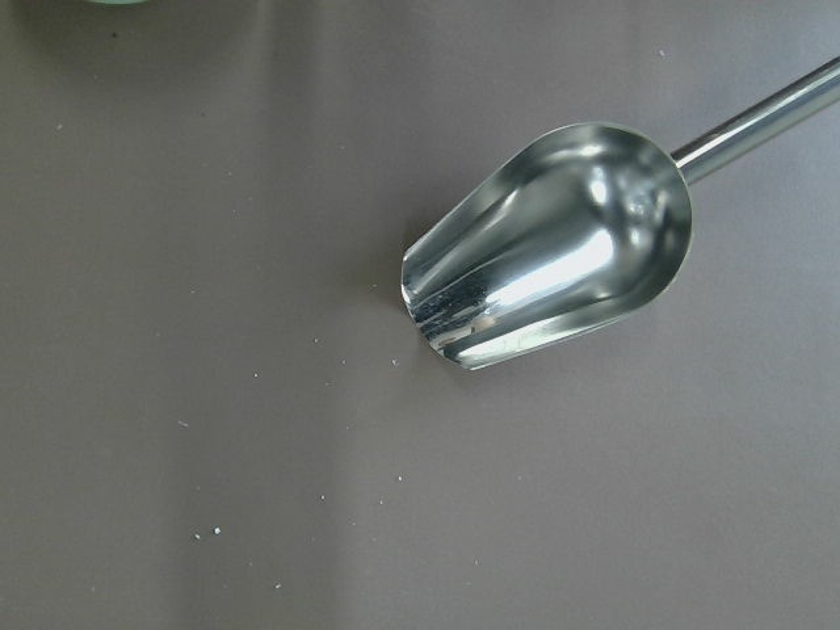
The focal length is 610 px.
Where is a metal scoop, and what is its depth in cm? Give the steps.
Pixel: (551, 250)
Opposite edges: (589, 124), (674, 275)
Apparent size = √((674 - 589)² + (275 - 124)²) = 173 px
True size ≈ 8.4 cm
Distance = focal length × true size / apparent size = 610 × 8.4 / 173 = 29.6 cm
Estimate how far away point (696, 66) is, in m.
0.334
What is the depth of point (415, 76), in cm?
33.2
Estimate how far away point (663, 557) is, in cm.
33.1
